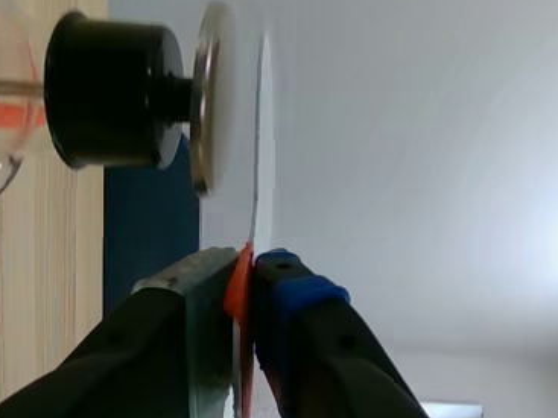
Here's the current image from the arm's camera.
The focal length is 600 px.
- the surface at [476, 388] vs the surface at [374, 38] nearer: the surface at [374, 38]
- 3D distance between the surface at [508, 250] and the surface at [374, 38]: 1.00 m
- the surface at [444, 341] farther than the surface at [330, 78] by: 1.23 m
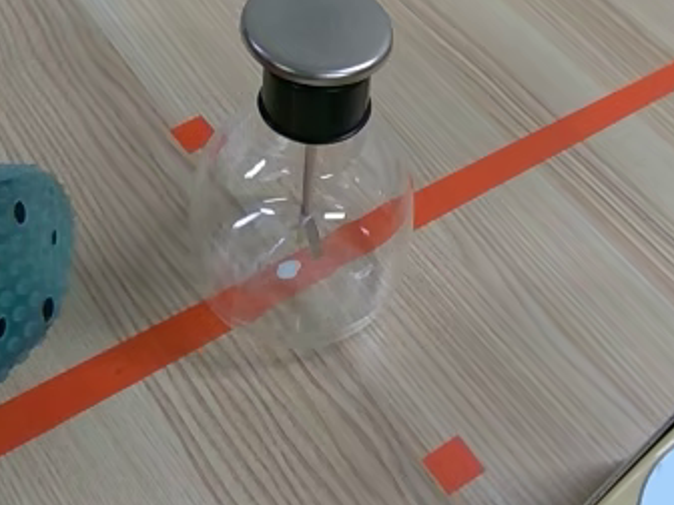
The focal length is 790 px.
- the surface at [335, 473] vs the surface at [482, 291] nearer: the surface at [335, 473]
- 3D distance between the surface at [658, 13] and the surface at [335, 473]: 0.39 m
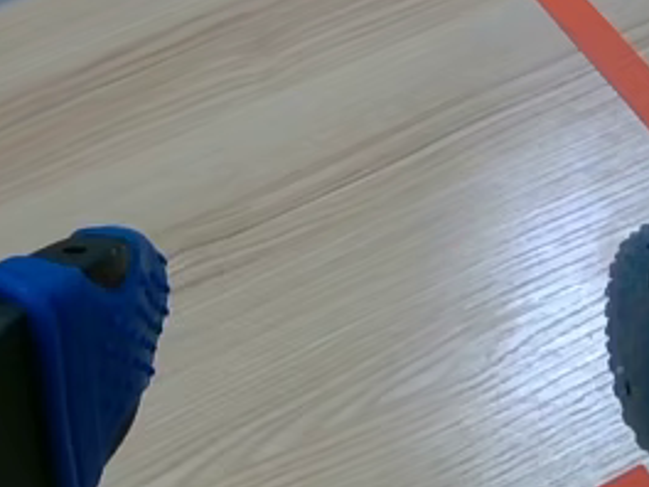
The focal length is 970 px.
- the surface at [379, 259] vs the surface at [99, 419] nearer: the surface at [99, 419]
- 3D distance between the surface at [441, 421] and the surface at [362, 18]: 0.21 m
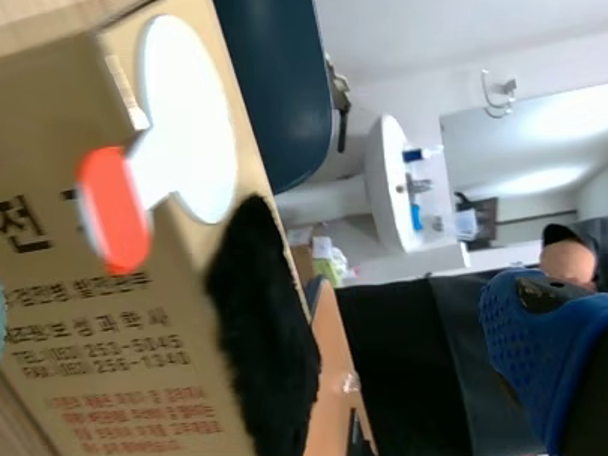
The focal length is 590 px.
- the surface at [407, 368] vs the surface at [59, 299] nearer: the surface at [59, 299]
- 3D distance between the surface at [407, 368] and the surface at [59, 299]: 0.86 m
